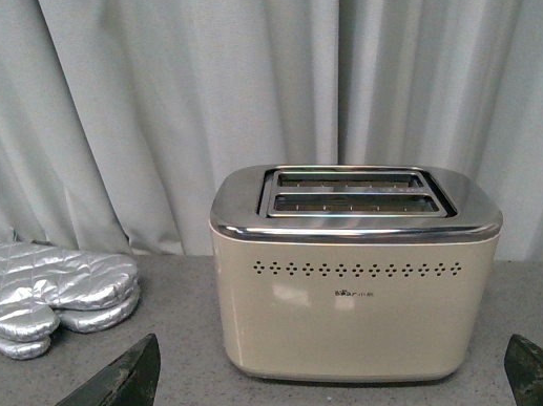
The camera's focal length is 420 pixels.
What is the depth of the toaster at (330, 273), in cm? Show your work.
True size ≈ 22.6 cm
Edges: (216, 273), (487, 273)
Size in the image = 487 - 216 = 271 px
Depth = focal length · true size / size in the image = 420 · 22.6 / 271 = 35.0 cm
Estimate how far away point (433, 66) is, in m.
0.52
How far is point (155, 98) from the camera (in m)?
0.53
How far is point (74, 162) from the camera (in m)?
0.54
